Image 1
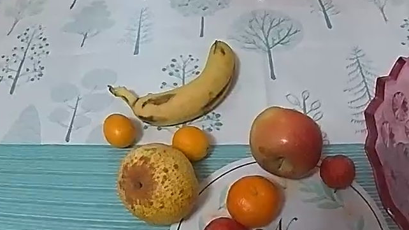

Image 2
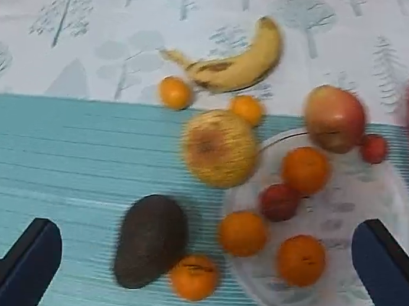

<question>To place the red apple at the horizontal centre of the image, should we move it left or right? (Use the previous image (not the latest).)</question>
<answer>Left</answer>
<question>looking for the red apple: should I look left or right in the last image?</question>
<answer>Right</answer>
